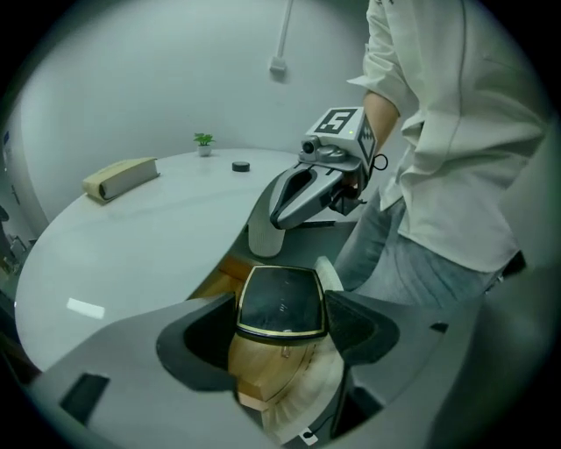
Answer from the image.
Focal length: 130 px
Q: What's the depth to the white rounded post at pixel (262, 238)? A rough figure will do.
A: about 965 millimetres
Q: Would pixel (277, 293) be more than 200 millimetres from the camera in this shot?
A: no
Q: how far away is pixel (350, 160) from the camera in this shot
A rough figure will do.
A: about 145 millimetres
